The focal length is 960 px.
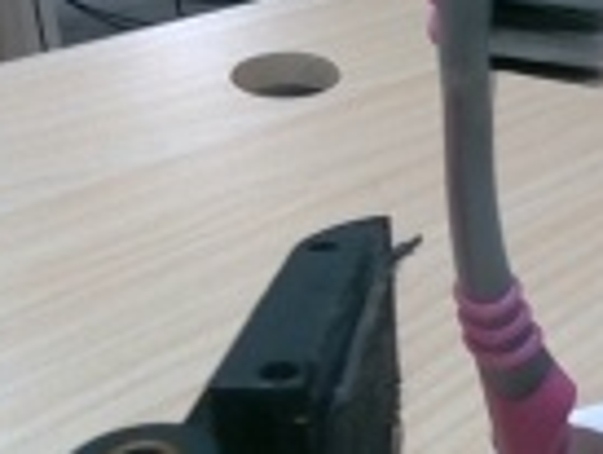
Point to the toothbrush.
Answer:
[473,143]

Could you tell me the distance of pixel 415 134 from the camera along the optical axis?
1.338 ft

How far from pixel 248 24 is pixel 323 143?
128mm

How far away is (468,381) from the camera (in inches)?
11.12

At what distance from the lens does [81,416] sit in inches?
11.05

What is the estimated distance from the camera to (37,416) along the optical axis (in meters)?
0.282

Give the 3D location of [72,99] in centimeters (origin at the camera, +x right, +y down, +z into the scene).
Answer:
(-9.4, -5.5, 44.0)

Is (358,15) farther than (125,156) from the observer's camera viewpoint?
Yes

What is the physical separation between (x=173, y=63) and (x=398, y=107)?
0.110 meters

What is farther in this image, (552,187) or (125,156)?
(125,156)

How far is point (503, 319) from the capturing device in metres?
0.091

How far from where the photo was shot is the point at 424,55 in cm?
47.6

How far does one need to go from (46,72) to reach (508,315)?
40.0cm

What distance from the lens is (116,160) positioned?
1.293 ft

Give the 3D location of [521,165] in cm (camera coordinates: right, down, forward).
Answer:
(9.0, -2.5, 38.4)

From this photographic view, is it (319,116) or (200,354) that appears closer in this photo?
(200,354)

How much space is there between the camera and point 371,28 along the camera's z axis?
1.652 ft

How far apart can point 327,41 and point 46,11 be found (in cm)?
148.4
